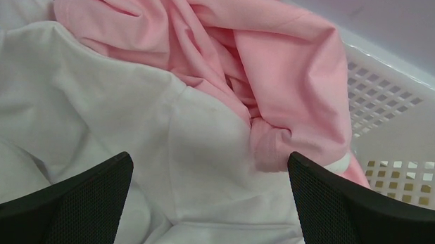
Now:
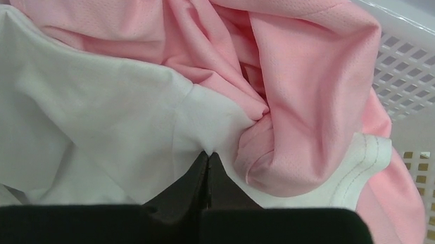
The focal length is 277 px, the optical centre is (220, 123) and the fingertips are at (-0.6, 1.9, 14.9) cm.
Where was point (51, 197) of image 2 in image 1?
[67, 173]
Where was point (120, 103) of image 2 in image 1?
[130, 99]
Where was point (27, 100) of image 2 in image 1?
[59, 93]
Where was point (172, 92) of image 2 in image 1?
[170, 90]
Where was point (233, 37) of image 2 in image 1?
[220, 54]
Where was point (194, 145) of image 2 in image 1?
[186, 135]
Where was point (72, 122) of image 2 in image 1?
[93, 112]
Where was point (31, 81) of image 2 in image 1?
[63, 78]
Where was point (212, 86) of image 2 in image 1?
[202, 89]
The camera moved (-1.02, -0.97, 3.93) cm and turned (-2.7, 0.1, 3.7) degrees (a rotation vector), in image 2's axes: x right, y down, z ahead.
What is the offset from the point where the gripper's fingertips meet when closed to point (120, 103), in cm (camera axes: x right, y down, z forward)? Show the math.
In image 1: (130, 99)
Lens distortion: small, but the shift is too small to rely on once the turn is undone
Estimated depth ≈ 13.5 cm
Right of the camera = (x - centre x) * depth / focal length = (120 - 220) * 13.5 / 277 = -4.9 cm
Down from the camera = (y - centre y) * depth / focal length = (103 - 123) * 13.5 / 277 = -1.0 cm
From the fingertips = (right, down, depth) - fingertips = (-4.9, -1.0, 13.5) - (-0.6, 1.9, 14.9) = (-4.3, -2.9, -1.4) cm
Would closing now pinch that exact spot? no
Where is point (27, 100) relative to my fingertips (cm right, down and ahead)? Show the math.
In image 1: (59, 93)
Lens distortion: small
With the camera's turn undone = (59, 93) rotated by (2.7, -0.1, -3.7) degrees = (55, 90)
Disparity in x = 55 - 27 = 28 px
Pixels from centre = 55 - 220 = -165 px
Depth = (focal length * move right - pixels from centre * move ahead) / disparity = (277 * (-1.02) - (-165) * 3.93) / 28 = (-282.54 - (-648.45)) / 28 = 365.91 / 28 = 13.1 cm
Right of the camera = (x - centre x) * depth / focal length = (27 - 220) * 13.1 / 277 = -9.1 cm
Down from the camera = (y - centre y) * depth / focal length = (100 - 123) * 13.1 / 277 = -1.1 cm
From the fingertips = (right, down, depth) - fingertips = (-9.1, -1.1, 13.1) - (-0.6, 1.9, 14.9) = (-8.5, -3.0, -1.8) cm
Would closing now pinch that exact spot? no
